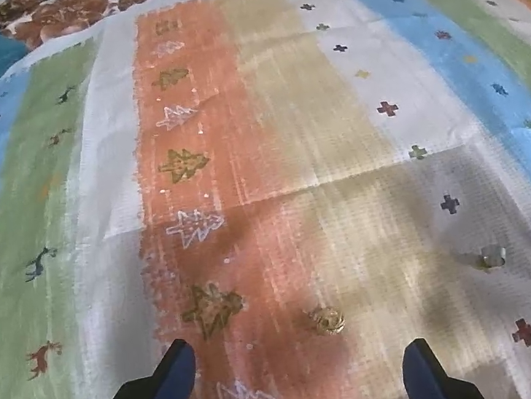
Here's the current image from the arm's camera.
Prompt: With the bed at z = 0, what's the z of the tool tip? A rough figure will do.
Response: ~10cm

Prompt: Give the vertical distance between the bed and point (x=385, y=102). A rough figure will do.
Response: ~0cm

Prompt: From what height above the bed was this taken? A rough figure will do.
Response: ~23cm

